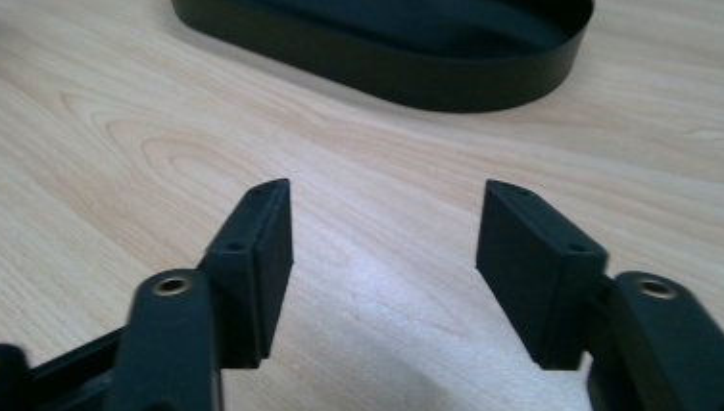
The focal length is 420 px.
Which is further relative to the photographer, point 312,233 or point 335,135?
point 335,135

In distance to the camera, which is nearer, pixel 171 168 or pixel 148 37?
pixel 171 168

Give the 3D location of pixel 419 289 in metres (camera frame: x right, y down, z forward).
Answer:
(0.020, 0.029, 0.148)

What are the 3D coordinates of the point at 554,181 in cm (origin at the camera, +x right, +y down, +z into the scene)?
(8.3, -1.0, 18.2)

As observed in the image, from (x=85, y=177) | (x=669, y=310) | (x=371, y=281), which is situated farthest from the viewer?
(x=85, y=177)

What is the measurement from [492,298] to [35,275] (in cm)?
16.8

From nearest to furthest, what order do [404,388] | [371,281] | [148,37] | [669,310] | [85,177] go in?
[669,310], [404,388], [371,281], [85,177], [148,37]

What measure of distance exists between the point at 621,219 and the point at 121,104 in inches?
9.80

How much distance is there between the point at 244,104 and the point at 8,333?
0.140m

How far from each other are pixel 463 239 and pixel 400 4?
0.204m

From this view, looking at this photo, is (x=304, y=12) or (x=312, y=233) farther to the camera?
(x=304, y=12)

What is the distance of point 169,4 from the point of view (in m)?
0.306

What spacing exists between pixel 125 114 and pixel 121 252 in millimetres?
95

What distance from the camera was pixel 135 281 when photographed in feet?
0.495

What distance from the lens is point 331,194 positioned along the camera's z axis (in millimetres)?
178

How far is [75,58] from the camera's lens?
25.7 cm

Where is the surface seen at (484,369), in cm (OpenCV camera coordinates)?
(3.8, 5.1, 13.0)

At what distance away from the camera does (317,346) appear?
135 millimetres

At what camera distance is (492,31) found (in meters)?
0.267

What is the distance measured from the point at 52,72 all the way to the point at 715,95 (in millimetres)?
377

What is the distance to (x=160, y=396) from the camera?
0.158 feet

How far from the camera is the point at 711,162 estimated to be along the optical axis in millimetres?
189

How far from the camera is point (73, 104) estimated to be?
8.87 inches
